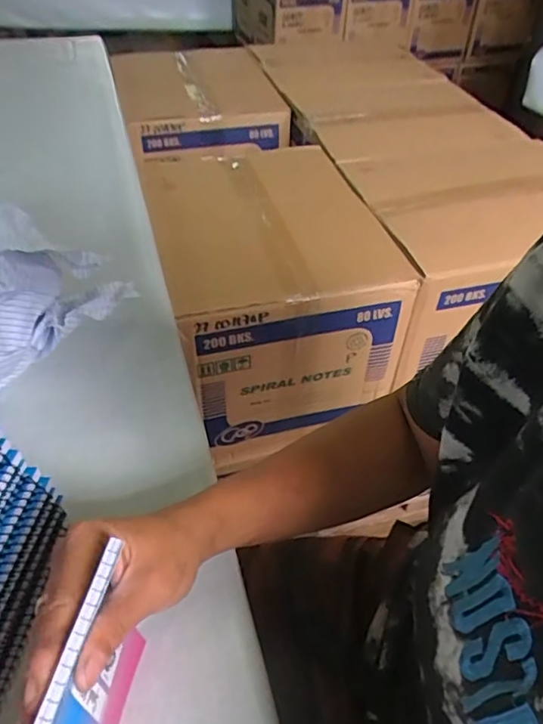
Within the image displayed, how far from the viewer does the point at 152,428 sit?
486mm

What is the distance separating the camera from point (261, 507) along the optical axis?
1.148ft

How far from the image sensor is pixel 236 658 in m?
0.350

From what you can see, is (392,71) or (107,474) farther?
(392,71)

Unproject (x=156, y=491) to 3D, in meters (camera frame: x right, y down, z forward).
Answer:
(-0.093, 0.105, 0.440)

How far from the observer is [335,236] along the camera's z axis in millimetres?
810

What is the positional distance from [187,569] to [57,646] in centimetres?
8.4

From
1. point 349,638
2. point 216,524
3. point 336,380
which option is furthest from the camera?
point 336,380

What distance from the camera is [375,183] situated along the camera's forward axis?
0.880 metres

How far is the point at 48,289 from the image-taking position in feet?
1.675

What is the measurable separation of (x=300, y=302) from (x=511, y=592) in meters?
0.478

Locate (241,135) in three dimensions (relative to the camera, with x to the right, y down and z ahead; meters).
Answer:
(-0.060, -0.456, 1.096)

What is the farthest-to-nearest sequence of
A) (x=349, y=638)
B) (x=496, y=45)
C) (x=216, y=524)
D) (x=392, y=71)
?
1. (x=496, y=45)
2. (x=392, y=71)
3. (x=349, y=638)
4. (x=216, y=524)

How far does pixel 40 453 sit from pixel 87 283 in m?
0.171

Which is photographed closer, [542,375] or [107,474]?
[542,375]

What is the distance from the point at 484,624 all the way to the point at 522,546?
47 mm

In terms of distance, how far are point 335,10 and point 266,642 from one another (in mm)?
2069

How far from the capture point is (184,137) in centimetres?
106.4

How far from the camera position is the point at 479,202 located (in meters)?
0.839

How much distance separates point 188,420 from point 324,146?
67.0 cm

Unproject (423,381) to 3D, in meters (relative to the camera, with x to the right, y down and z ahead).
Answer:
(0.106, 0.013, 0.380)

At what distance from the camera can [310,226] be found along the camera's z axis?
2.723ft

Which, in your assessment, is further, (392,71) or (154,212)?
(392,71)
